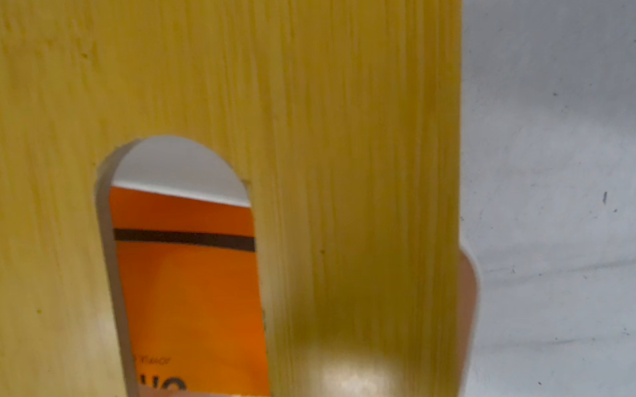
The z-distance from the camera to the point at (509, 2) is 16.8 cm.
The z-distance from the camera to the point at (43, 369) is 11.3 cm.
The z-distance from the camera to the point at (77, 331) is 10.9 cm.
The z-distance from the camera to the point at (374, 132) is 8.1 cm.
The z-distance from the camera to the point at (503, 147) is 17.8 cm.
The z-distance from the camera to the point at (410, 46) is 7.7 cm.
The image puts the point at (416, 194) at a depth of 8.0 cm.
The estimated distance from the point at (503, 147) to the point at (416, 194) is 11.6 cm.
